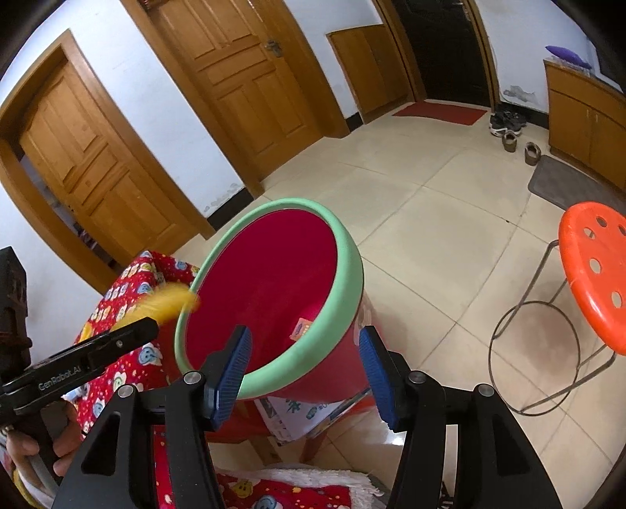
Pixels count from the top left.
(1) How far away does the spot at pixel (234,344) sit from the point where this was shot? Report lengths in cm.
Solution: 9.6
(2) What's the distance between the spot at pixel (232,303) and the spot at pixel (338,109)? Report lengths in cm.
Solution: 185.4
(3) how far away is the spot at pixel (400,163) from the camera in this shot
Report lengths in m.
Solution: 1.217
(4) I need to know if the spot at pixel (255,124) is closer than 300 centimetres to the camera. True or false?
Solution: true
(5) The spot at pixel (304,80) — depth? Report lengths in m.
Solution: 1.491
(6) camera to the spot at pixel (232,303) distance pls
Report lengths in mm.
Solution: 364
